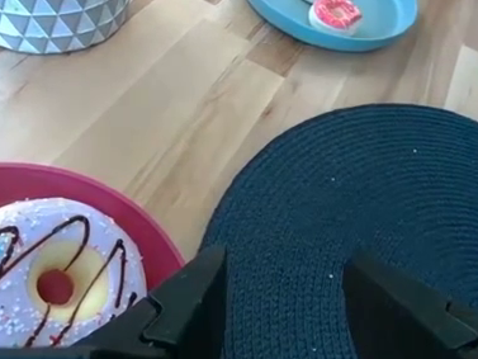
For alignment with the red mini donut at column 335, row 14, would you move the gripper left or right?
Right.
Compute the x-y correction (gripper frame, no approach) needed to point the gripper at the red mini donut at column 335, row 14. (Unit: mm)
62 millimeters to the right / 84 millimeters up.
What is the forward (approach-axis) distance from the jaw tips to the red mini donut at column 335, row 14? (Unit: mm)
311 millimeters.
